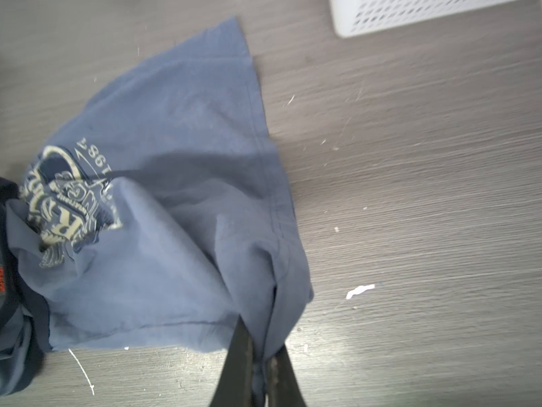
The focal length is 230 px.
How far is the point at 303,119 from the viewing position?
0.986 ft

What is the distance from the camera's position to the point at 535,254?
23.8cm

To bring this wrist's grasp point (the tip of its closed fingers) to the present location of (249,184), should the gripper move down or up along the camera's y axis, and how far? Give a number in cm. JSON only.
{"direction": "up", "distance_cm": 7.4}

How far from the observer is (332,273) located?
0.894 ft

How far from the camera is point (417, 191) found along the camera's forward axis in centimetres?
26.6

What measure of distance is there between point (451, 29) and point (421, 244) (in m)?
0.253

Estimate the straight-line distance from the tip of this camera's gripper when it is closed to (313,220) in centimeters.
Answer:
19.9

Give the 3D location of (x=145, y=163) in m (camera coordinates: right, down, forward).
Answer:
(-0.179, -0.053, 0.328)

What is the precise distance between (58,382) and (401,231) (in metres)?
0.499

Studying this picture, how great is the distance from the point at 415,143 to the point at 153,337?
392 mm

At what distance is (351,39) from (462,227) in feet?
0.848

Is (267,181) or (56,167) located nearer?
(267,181)

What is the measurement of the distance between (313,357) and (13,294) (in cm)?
37.4

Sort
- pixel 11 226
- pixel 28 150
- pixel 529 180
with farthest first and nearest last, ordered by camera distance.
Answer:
1. pixel 28 150
2. pixel 11 226
3. pixel 529 180

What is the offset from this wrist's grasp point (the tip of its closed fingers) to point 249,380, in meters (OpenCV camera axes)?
(-0.007, -0.006, -0.033)

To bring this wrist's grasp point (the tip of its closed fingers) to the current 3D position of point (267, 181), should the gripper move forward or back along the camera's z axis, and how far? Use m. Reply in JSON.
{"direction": "forward", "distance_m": 0.201}

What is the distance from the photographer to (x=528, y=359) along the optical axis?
22.9cm

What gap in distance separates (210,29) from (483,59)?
1.176 ft

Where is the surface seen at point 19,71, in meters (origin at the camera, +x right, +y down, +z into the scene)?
(-0.435, -0.215, 0.404)

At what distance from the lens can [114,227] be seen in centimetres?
27.9

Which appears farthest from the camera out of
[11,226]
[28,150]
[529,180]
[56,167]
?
[28,150]

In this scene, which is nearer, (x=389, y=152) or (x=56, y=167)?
(x=389, y=152)

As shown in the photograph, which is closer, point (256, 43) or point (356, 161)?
point (356, 161)

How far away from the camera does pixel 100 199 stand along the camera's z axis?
297 millimetres

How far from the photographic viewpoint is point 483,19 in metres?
0.274

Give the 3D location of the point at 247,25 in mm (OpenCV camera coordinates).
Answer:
(-34, -242, 331)

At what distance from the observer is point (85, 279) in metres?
0.291
